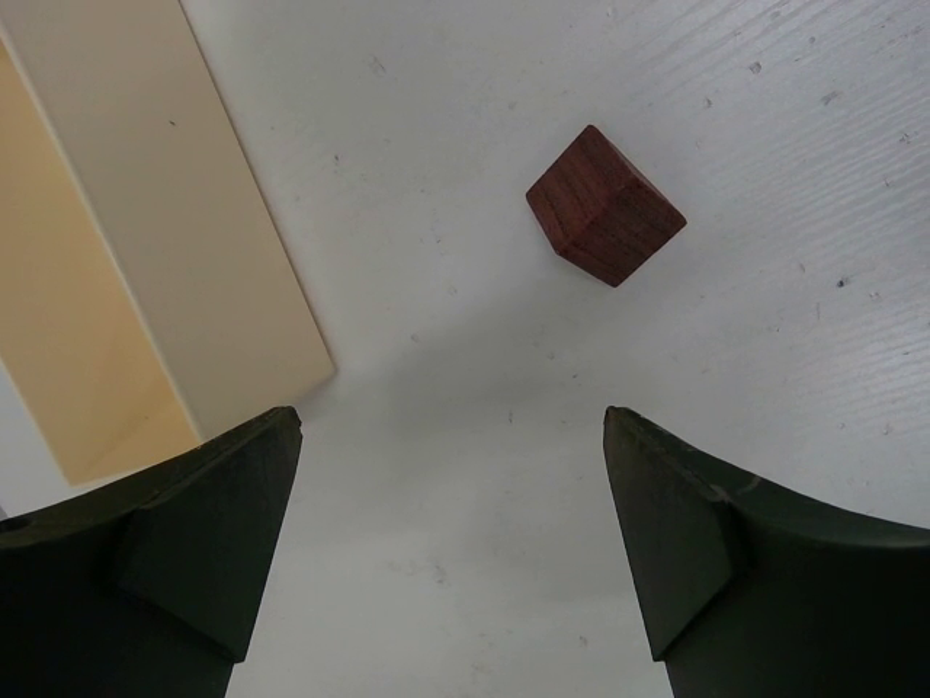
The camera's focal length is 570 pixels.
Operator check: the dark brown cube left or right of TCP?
right
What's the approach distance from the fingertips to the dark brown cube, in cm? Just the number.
5
